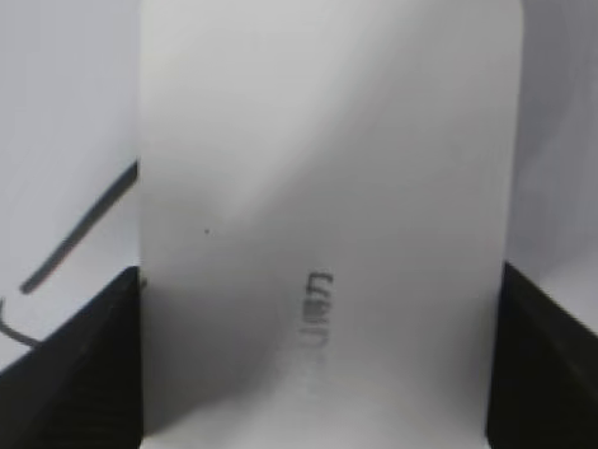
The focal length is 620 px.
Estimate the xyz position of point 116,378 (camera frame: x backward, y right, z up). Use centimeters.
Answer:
(-9.6, -2.7, -2.3)

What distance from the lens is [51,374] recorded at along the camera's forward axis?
8.3 cm

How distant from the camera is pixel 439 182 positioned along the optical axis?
3.98 inches

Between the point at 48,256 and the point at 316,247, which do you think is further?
the point at 48,256

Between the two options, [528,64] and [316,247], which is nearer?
[316,247]

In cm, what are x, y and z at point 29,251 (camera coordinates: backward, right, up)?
(-15.6, -6.6, -0.6)

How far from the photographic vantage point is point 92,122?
143 millimetres

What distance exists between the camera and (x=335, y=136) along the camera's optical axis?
0.330ft

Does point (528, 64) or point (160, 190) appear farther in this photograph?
point (528, 64)

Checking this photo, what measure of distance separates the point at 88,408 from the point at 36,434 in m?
0.015

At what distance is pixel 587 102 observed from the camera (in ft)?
0.436

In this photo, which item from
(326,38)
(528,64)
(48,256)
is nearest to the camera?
(326,38)

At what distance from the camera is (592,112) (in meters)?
0.134

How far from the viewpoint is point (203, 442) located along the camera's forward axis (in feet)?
0.372

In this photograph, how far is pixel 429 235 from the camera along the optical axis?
0.338ft

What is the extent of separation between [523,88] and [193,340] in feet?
0.283

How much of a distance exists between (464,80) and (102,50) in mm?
82

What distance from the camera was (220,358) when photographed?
4.31 inches

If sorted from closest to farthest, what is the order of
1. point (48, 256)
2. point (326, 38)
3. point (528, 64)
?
point (326, 38) < point (528, 64) < point (48, 256)

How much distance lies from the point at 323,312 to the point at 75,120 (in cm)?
7.7

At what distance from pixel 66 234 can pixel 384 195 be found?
0.284 ft

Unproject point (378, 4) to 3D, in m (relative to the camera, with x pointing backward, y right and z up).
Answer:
(-0.096, 0.013, 0.035)

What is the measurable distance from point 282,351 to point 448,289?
0.030 meters
